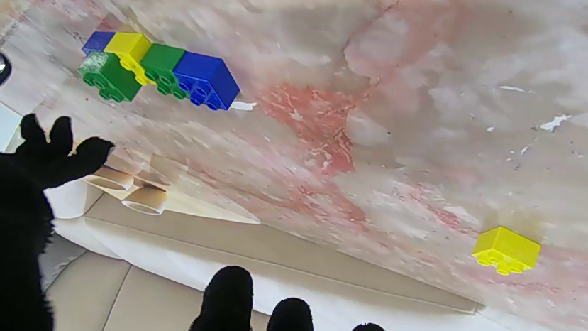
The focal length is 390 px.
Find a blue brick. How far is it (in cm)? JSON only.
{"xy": [203, 73], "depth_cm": 25.0}
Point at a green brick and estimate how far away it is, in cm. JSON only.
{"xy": [162, 57], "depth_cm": 26.5}
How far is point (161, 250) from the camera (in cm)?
71.3
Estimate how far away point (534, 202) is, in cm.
23.3
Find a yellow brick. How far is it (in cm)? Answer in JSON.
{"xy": [130, 45], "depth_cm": 27.0}
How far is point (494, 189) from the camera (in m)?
0.24
